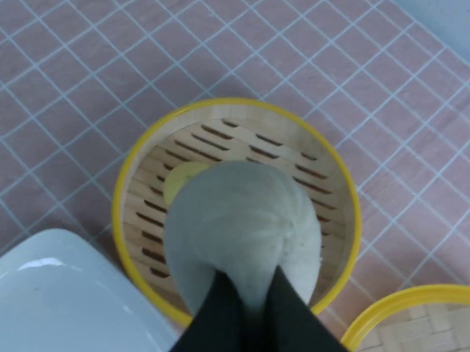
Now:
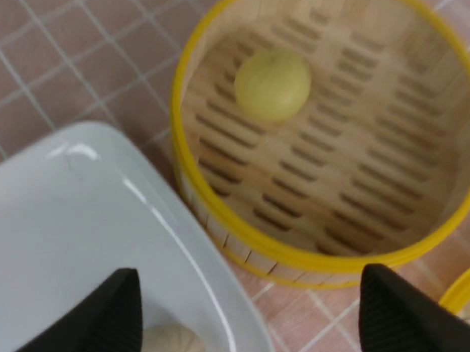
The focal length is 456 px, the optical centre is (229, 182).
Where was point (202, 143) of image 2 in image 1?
[144, 235]
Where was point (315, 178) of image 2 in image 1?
hidden
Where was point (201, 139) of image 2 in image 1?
[143, 232]
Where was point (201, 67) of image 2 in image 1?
[137, 173]
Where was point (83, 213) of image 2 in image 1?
[53, 301]
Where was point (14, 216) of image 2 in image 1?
[0, 309]
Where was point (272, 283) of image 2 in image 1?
hidden
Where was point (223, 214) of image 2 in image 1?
[156, 306]
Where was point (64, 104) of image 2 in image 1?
[30, 208]
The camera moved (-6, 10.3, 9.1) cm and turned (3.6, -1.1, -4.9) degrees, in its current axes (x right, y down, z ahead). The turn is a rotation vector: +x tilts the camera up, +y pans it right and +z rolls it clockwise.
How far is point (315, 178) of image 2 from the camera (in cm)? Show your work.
Same point in image 1: hidden, so can't triangulate
Estimated depth ≈ 34.0 cm
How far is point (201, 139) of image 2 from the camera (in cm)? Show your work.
Same point in image 1: (143, 232)
Lens distortion: small
Without the rotation = (143, 232) rotated by (-3.6, 1.1, 4.9) degrees = (146, 254)
Disparity in y = 254 − 139 = 115 px
Pixels from centre = 254 − 182 = 72 px
Depth = (focal length × move down − pixels from centre × move ahead) ÷ disparity = (456 × 10.3 − 72 × 9.1) ÷ 115 = (4696.8 − 655.2) ÷ 115 = 4041.6 ÷ 115 = 35.1 cm
